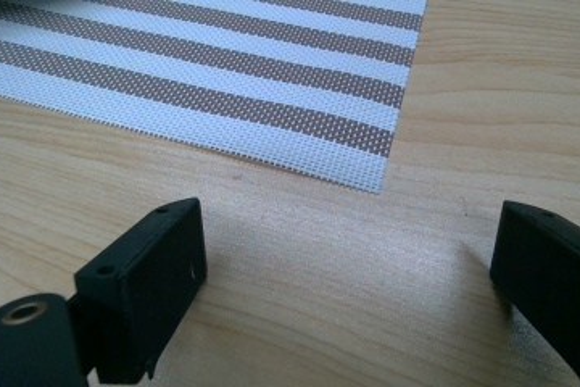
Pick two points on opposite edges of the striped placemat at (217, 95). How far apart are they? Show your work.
True span ≈ 15.2 cm
Endpoints: (2, 95), (401, 95)
Span in pixels = 401 - 2 = 399 px
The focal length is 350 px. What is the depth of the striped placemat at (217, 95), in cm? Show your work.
Distance from the camera = focal length × true span / span in pixels = 350 × 15.2 / 399 = 13.3 cm
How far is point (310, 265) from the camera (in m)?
0.10
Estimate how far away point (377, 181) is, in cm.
11.4
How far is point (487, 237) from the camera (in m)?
0.11
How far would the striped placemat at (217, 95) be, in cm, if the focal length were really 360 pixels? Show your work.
Distance from the camera = focal length × true span / span in pixels = 360 × 15.2 / 399 = 13.7 cm
